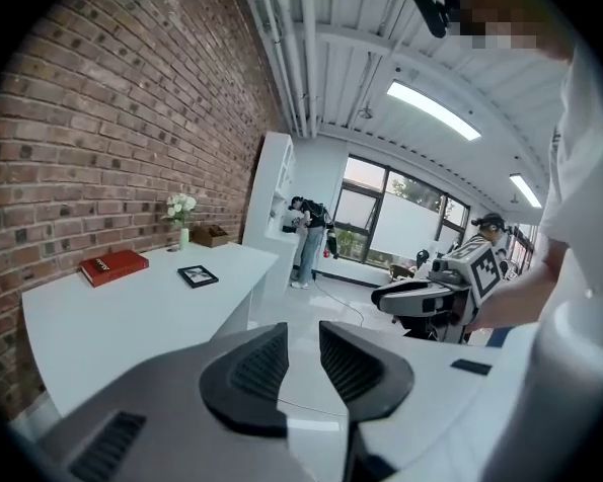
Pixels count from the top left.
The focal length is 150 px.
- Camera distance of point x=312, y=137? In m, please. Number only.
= 2.47
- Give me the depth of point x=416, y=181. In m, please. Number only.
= 2.83
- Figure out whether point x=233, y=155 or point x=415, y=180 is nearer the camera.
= point x=233, y=155
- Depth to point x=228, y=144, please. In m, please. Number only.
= 1.03
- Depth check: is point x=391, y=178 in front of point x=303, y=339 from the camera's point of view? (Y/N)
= N
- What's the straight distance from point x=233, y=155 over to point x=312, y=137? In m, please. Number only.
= 1.92
